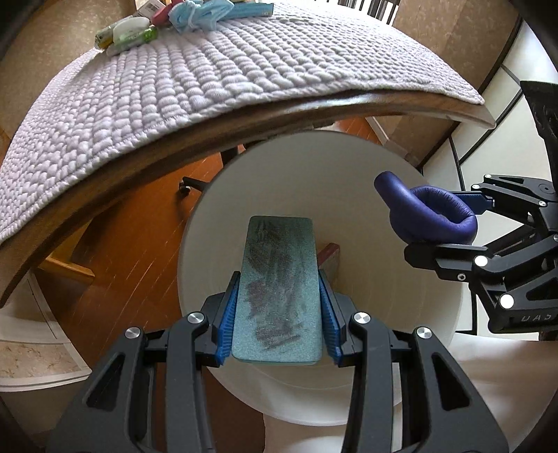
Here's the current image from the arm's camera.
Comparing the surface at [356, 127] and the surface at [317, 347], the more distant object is the surface at [356, 127].
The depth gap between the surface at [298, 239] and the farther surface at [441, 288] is 6.5 centimeters.
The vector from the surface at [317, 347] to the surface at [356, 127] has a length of 145.5 centimeters.
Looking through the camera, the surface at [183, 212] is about 92.9 centimeters away.
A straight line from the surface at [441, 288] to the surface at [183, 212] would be 98.0 centimeters long.
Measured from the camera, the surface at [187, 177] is 98.4 centimeters away.
